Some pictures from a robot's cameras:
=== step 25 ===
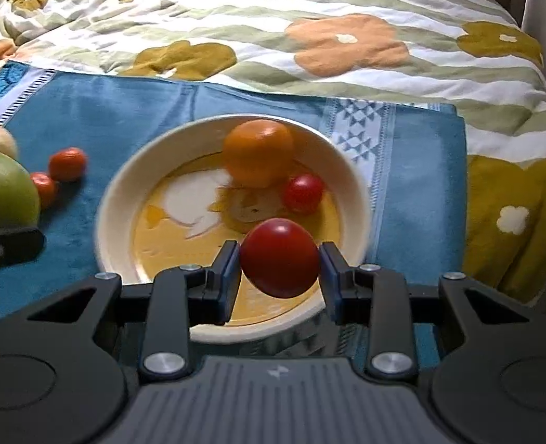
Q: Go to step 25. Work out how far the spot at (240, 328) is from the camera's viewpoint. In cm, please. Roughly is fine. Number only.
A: 23
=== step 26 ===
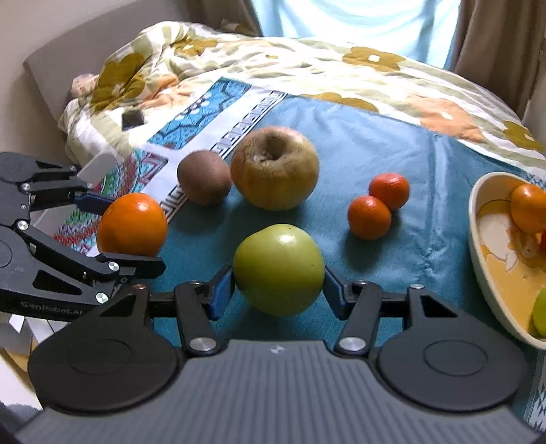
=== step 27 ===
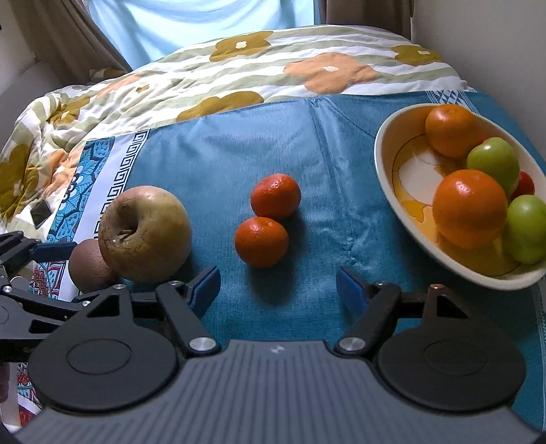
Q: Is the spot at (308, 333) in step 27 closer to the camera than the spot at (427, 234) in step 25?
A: yes
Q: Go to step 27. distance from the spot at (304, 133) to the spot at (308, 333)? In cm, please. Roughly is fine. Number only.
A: 19
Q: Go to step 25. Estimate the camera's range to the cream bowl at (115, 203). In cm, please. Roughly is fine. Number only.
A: 29
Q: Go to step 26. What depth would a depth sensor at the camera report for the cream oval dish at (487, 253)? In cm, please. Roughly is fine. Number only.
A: 18
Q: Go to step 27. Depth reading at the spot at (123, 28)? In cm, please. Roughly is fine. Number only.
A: 104
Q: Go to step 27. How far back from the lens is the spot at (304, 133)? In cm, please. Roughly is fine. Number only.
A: 26
